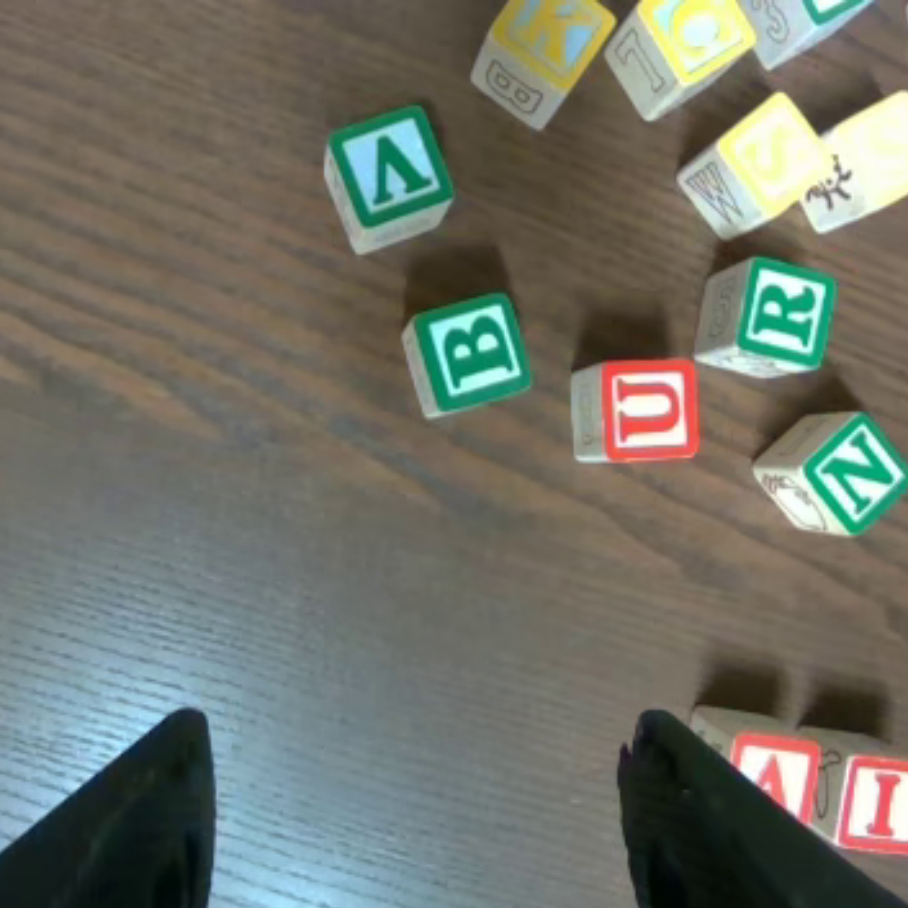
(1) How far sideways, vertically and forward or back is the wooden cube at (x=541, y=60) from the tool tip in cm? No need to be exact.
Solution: 4 centimetres right, then 7 centimetres up, then 21 centimetres forward.
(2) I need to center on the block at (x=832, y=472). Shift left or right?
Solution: Right.
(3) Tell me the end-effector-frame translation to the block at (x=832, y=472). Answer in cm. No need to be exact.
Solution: 13 centimetres right, then 4 centimetres down, then 16 centimetres forward.
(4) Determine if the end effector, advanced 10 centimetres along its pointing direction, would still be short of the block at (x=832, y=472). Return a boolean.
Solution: True
